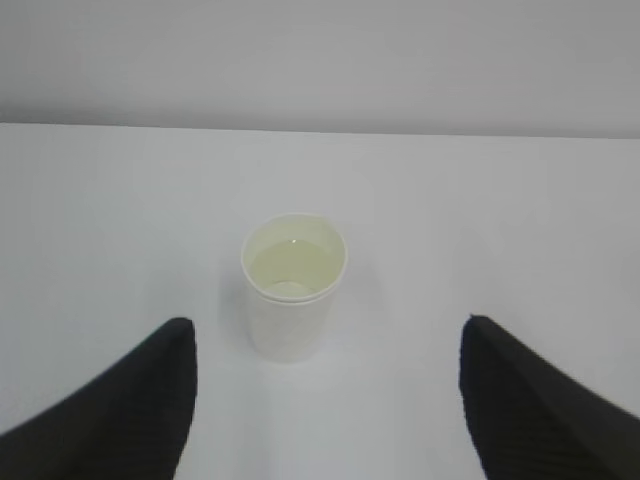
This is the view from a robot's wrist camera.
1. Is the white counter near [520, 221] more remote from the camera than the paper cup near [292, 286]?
yes
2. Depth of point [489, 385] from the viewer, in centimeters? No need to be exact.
10 cm
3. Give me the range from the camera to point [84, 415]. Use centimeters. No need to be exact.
8 cm
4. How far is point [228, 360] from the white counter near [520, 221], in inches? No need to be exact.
13 in
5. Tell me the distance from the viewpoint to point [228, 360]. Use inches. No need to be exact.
14 in
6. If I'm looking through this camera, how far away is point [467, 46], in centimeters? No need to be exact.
55 cm
